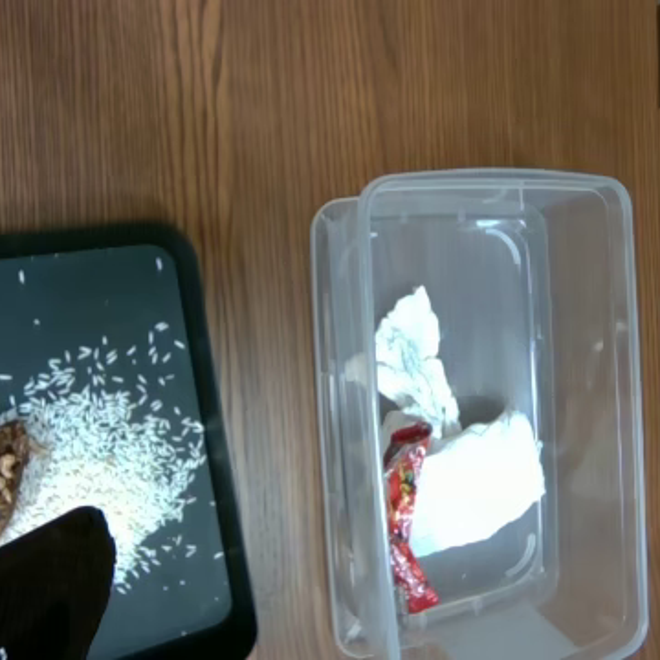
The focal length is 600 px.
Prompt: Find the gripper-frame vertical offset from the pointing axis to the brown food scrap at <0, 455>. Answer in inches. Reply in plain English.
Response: The up/down move of the end effector in its own frame that lines it up with the brown food scrap at <0, 455> is 5.1 in down.

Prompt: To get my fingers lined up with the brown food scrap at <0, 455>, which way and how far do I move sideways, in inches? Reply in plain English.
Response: Compared with the fingertips, the brown food scrap at <0, 455> sits off to the side by 8.5 in to the left.

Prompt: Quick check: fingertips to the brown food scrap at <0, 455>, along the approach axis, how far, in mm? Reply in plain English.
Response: The approach-axis offset between the TCP and the brown food scrap at <0, 455> is 186 mm.

